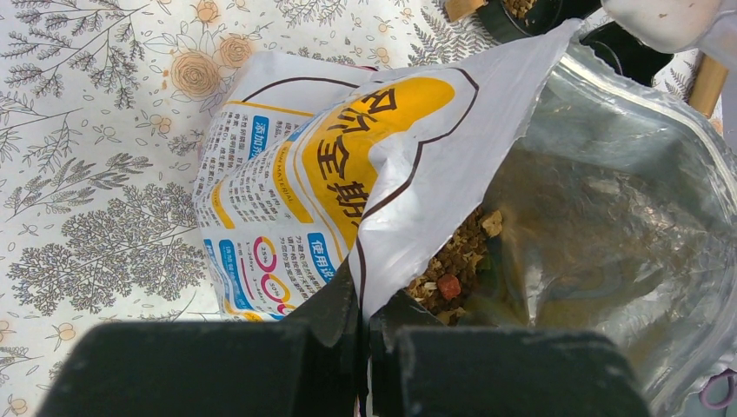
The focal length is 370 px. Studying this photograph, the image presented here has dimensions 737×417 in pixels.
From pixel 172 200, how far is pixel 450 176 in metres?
0.299

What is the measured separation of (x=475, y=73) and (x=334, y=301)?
0.297ft

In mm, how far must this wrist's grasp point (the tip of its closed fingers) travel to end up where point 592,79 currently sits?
120

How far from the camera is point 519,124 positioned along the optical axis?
107 millimetres

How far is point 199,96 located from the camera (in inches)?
12.96

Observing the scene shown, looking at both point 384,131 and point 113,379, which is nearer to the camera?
point 113,379

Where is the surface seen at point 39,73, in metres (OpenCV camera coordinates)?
(-0.259, -0.109, 0.289)

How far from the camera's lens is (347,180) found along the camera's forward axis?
144 millimetres

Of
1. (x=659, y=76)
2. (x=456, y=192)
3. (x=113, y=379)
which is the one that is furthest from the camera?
(x=659, y=76)

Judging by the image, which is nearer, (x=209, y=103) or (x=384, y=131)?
(x=384, y=131)

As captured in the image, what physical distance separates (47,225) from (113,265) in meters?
0.057

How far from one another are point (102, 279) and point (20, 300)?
5.9 centimetres

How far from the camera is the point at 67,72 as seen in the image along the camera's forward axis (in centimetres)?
29.5

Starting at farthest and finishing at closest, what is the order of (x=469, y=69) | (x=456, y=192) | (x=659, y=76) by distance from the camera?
(x=659, y=76), (x=469, y=69), (x=456, y=192)

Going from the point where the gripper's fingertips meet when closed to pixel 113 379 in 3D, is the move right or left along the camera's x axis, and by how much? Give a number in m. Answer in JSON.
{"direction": "left", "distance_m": 0.019}

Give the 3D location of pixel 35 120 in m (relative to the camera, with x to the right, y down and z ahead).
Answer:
(-0.264, -0.073, 0.292)

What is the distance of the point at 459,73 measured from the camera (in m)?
0.132

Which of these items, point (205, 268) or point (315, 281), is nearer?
point (315, 281)

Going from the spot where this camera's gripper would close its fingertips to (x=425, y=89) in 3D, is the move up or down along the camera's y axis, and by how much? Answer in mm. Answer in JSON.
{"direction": "up", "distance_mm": 63}

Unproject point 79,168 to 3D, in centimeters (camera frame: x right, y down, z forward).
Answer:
(-24.0, -3.7, 30.5)

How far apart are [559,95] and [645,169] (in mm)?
69

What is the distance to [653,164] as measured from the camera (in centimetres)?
18.4

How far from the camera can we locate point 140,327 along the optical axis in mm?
34

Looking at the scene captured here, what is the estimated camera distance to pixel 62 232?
1.003 feet

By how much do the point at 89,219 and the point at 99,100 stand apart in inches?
3.91

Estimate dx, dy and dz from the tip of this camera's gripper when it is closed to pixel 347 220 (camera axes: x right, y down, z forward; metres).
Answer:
(-0.007, -0.016, 0.004)

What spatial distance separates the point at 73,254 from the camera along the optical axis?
310 mm
